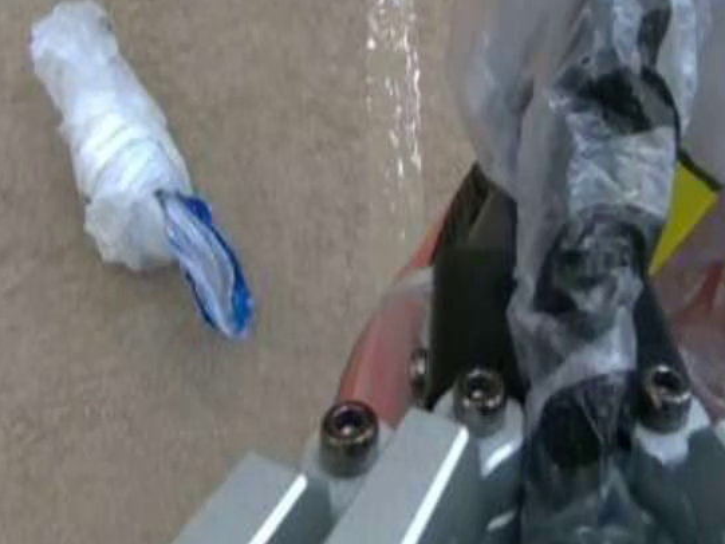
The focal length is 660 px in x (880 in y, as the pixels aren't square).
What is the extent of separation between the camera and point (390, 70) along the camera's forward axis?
0.52m

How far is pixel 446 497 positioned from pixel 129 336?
38.8cm

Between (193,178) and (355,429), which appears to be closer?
(355,429)

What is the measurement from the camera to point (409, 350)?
122 mm

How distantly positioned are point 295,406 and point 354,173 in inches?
5.27

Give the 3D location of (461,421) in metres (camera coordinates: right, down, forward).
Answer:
(0.015, 0.016, 0.096)

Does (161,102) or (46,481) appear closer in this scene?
(46,481)

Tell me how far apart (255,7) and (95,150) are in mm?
159

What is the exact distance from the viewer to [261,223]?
0.47 m

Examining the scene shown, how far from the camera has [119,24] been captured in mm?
491

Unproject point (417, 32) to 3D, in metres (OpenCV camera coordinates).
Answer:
(0.046, -0.146, 0.531)

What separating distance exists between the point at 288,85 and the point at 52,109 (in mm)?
153

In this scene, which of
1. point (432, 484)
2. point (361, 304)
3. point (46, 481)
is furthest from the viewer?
point (361, 304)

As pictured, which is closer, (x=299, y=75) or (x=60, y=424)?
(x=60, y=424)

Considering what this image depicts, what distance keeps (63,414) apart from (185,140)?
0.495ft

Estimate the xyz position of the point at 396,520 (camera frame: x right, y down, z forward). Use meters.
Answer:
(0.004, 0.021, 0.077)

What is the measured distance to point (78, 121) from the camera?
0.41 metres

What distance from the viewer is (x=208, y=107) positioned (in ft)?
1.59

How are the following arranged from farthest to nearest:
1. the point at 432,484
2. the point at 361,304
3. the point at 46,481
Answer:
1. the point at 361,304
2. the point at 46,481
3. the point at 432,484

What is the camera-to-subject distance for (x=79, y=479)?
41.4cm

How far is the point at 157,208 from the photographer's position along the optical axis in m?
0.42

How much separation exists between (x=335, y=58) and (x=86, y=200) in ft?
0.63

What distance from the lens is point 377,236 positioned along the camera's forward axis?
481mm
